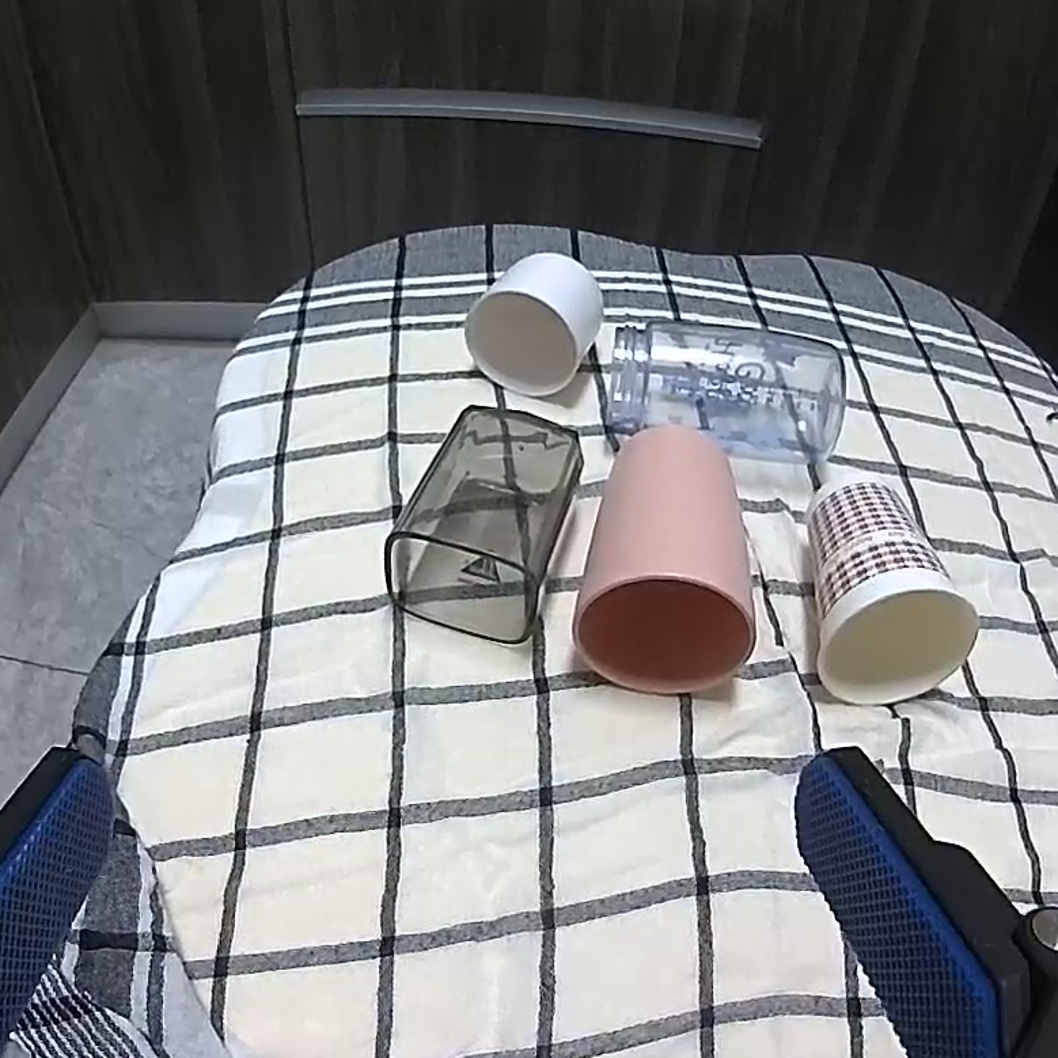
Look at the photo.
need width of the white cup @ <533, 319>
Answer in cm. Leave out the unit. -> 7
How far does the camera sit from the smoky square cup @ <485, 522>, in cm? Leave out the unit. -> 37
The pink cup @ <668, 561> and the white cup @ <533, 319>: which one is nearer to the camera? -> pink cup
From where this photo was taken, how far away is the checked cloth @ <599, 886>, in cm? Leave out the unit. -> 29
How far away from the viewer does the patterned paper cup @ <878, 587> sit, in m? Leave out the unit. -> 0.31
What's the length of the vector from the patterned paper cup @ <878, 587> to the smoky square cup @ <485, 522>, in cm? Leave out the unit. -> 17
